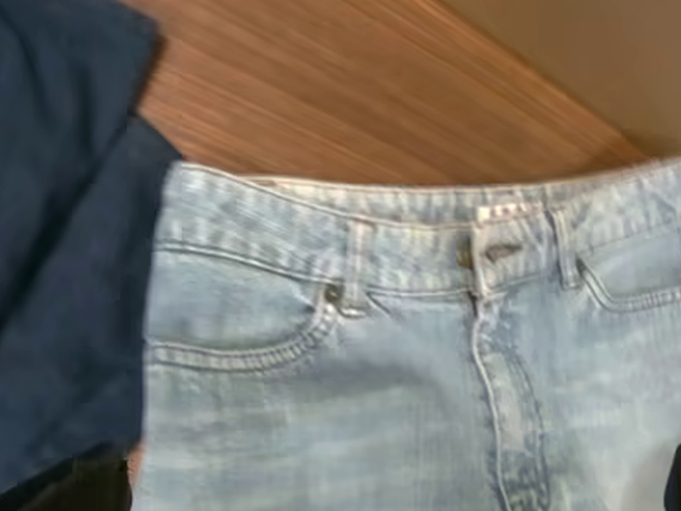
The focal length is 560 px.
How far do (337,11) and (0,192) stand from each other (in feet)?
0.631

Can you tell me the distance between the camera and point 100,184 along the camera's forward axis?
0.267m

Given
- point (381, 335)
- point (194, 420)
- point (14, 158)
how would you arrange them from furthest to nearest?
point (381, 335) > point (194, 420) > point (14, 158)

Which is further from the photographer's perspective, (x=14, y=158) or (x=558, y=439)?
(x=558, y=439)

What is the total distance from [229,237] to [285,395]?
84mm

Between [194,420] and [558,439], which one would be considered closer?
[194,420]

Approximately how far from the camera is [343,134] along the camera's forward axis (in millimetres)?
313

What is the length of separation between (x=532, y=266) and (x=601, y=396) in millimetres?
94

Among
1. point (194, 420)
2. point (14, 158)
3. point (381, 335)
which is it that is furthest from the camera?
point (381, 335)

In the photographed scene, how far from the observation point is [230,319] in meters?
0.279

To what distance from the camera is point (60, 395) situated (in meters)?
0.251

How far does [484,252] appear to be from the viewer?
317 millimetres

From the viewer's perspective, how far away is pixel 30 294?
253mm

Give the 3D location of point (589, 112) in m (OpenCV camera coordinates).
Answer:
(0.171, -0.099, 0.369)

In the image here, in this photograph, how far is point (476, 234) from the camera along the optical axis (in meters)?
0.319

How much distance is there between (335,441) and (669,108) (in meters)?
0.290

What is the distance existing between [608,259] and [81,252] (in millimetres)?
290

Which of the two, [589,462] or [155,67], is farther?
[589,462]

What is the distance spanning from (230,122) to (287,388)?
0.139 m

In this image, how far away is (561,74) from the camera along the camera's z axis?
353 millimetres

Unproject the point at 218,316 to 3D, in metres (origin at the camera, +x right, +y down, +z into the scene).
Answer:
(-0.058, 0.030, 0.277)

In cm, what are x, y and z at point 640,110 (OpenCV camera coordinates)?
(19.9, -9.6, 35.1)

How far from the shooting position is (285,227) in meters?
0.290
